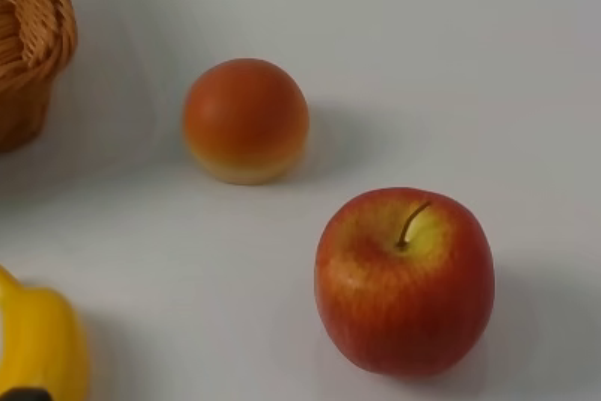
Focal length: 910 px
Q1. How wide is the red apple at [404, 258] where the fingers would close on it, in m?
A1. 0.074 m

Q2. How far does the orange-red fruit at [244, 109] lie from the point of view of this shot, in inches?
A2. 17.9 in

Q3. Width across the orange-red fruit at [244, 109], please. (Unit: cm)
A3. 6.3 cm

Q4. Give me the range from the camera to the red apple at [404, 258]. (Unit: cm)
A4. 37.2 cm

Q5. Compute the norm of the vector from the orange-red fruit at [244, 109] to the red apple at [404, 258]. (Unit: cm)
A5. 13.2 cm

